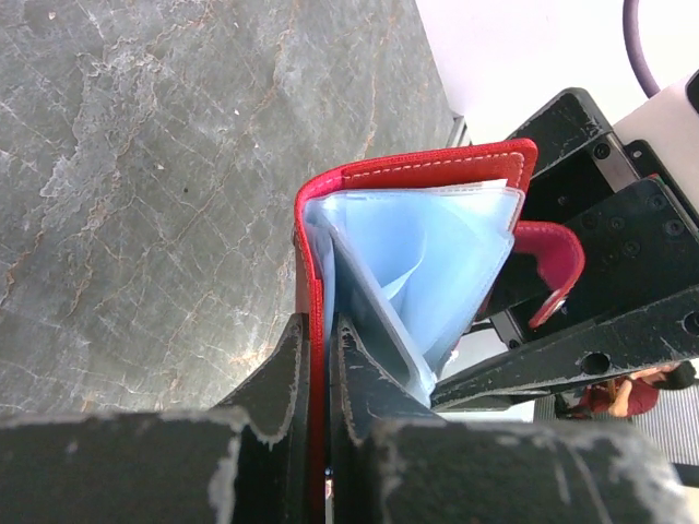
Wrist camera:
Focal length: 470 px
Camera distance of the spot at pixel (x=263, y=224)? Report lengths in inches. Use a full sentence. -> The spot at pixel (x=263, y=224) is at a depth of 11.7 inches.
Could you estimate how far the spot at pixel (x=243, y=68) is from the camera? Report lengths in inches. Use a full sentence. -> Along the camera's viewing axis, the spot at pixel (x=243, y=68) is 11.5 inches out.
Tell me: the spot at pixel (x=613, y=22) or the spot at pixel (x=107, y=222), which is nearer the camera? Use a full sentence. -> Out of the spot at pixel (x=613, y=22) and the spot at pixel (x=107, y=222), closest to the camera is the spot at pixel (x=107, y=222).
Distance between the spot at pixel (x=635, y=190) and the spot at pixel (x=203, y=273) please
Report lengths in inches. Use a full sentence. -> Taking depth into account, the spot at pixel (x=635, y=190) and the spot at pixel (x=203, y=273) are 7.8 inches apart.
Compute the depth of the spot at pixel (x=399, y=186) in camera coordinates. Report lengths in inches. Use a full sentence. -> The spot at pixel (x=399, y=186) appears at a camera distance of 5.7 inches.
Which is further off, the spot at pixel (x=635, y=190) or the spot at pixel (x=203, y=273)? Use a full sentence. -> In this photo, of the spot at pixel (x=635, y=190) and the spot at pixel (x=203, y=273), the more distant one is the spot at pixel (x=203, y=273).
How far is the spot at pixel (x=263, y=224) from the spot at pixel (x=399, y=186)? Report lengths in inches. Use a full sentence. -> The Euclidean distance from the spot at pixel (x=263, y=224) to the spot at pixel (x=399, y=186) measures 6.6 inches.
